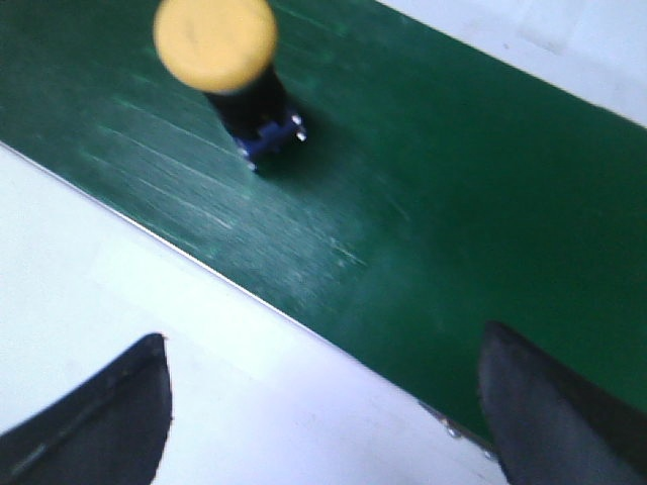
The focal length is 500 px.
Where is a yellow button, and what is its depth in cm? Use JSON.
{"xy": [216, 44], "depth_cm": 15.0}
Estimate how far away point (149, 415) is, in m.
0.099
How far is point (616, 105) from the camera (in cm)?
28.8
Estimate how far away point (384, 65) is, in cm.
23.1
